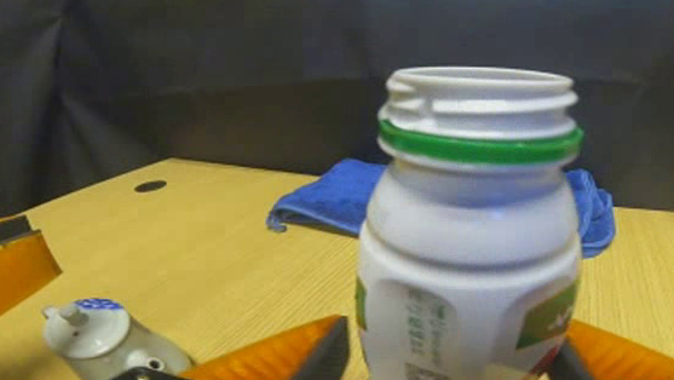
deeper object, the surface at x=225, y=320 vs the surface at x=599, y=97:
The surface at x=599, y=97.
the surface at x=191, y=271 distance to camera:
31.2 cm.
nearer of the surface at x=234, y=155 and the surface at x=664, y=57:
The surface at x=664, y=57.
